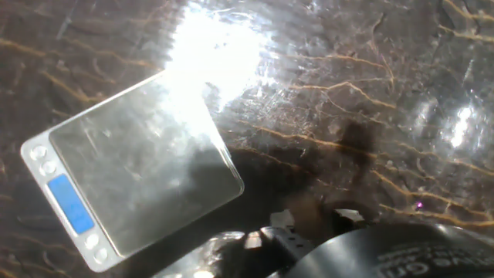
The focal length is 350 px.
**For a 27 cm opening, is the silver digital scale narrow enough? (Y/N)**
Y

